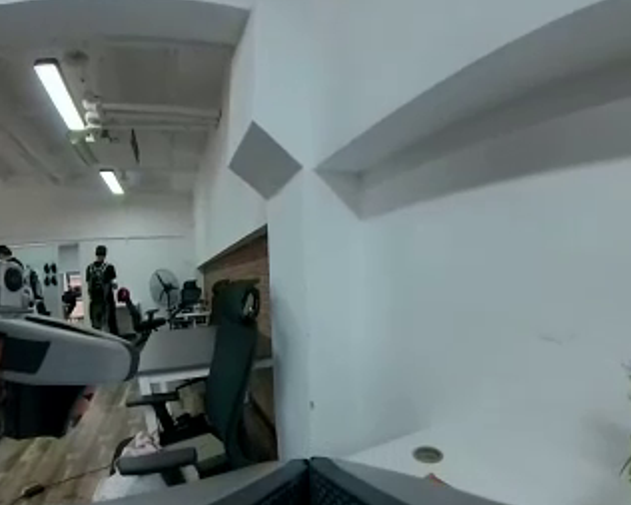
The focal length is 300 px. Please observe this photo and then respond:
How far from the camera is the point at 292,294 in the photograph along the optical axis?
1011 millimetres

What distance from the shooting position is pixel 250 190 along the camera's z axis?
1.897 metres

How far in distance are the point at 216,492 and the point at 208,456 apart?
1.171 metres

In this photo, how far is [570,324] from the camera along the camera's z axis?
40.4cm

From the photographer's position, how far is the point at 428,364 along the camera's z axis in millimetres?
690

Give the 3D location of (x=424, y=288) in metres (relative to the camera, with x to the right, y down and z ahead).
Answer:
(0.271, 0.084, 0.722)

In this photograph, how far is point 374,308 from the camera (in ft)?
2.956

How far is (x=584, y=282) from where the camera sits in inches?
15.43

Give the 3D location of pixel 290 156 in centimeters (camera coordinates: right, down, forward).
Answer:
(-7.6, -29.7, 93.2)

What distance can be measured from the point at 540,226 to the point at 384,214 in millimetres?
453

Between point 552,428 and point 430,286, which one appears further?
point 430,286

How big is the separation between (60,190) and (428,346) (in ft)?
22.944

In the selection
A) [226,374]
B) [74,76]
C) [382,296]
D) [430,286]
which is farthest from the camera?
[74,76]

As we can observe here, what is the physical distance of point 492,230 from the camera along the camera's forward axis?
1.833ft

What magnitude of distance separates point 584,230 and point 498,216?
16.9cm

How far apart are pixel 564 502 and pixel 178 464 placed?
0.979m

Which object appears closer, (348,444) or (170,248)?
(348,444)

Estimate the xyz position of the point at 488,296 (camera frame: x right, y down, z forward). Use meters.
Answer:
(0.350, 0.079, 0.558)

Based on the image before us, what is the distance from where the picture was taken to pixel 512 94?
1.615ft

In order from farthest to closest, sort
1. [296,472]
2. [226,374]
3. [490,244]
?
[226,374] > [490,244] > [296,472]

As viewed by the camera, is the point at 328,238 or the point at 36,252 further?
the point at 36,252

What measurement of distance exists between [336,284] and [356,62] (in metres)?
0.615

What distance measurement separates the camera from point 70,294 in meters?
4.731
